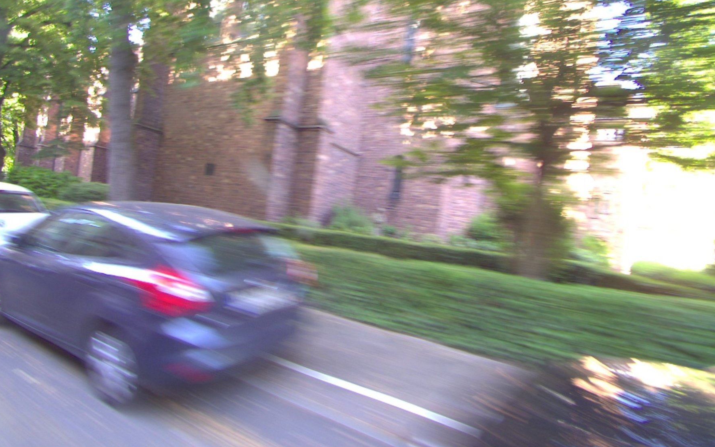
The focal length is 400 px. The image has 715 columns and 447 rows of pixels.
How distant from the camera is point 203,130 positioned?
64.6ft

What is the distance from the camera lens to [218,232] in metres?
3.26

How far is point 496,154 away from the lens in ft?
26.8

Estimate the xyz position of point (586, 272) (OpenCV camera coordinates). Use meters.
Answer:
(7.23, 1.49, 12.65)

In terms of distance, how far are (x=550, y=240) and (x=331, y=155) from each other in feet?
36.0

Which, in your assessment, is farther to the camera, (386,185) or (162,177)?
(162,177)

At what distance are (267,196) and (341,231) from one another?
10.4ft

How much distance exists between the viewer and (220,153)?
19.0m

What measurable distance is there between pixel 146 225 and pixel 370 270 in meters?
3.14

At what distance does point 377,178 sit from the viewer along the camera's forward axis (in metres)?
20.0

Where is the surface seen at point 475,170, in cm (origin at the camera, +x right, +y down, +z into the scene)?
(284, -122, 962)

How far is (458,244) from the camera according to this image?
52.4 ft

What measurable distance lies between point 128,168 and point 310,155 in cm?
721

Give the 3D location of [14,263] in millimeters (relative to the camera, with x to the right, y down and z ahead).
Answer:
(-3403, 378, 3909)

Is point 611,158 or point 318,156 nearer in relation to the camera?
point 611,158

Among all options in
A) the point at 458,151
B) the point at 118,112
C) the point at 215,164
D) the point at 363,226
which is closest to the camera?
the point at 458,151

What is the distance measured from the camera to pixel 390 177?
19702mm

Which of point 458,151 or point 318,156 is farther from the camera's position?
point 318,156

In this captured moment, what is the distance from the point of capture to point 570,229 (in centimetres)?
996

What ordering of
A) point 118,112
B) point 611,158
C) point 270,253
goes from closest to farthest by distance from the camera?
1. point 270,253
2. point 611,158
3. point 118,112

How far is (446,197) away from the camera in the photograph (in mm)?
18591

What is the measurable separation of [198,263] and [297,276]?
993 mm

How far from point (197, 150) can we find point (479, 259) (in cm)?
1444
